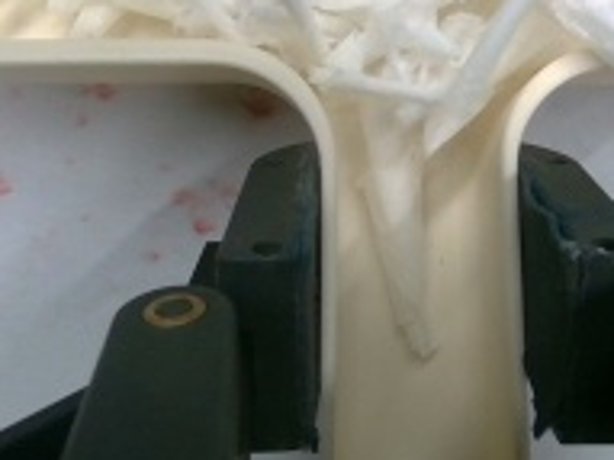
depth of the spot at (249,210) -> 7.7 cm
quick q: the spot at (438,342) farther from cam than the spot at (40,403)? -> No
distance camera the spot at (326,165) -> 8.3 cm
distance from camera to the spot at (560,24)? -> 8.1 cm
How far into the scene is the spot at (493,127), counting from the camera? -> 8.7 cm
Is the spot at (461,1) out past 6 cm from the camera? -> Yes
